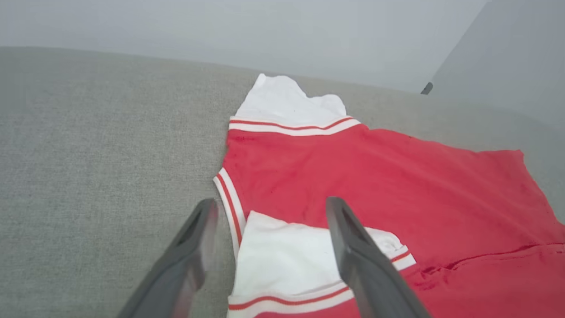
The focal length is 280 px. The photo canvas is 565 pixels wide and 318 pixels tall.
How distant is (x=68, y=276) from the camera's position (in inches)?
7.46

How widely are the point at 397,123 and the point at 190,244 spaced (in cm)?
36.6

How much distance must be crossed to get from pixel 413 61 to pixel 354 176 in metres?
0.52

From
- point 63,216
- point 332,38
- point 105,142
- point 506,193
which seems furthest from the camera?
point 332,38

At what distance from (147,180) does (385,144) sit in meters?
0.27

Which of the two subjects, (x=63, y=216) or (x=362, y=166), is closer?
(x=63, y=216)

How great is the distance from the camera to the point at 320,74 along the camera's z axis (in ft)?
2.16

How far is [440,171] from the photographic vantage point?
0.33 meters

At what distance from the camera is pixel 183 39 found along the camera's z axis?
540 mm

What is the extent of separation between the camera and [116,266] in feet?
0.66

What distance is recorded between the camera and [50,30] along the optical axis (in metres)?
0.49

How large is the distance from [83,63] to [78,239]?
257 millimetres

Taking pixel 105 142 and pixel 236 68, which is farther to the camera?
pixel 236 68

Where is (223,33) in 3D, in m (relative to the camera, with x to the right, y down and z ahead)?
(-0.118, -0.250, 0.546)

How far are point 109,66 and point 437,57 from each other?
2.296 ft

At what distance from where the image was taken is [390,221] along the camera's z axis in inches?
10.56

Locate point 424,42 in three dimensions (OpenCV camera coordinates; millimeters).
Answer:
(328, -269, 638)

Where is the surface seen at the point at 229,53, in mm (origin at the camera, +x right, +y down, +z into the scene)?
(-112, -223, 579)

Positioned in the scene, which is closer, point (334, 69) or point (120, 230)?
point (120, 230)

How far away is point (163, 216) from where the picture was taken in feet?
0.75

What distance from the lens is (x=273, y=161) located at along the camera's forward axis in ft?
0.91

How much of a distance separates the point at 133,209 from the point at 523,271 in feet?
1.23

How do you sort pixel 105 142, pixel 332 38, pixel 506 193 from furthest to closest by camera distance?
pixel 332 38 → pixel 506 193 → pixel 105 142
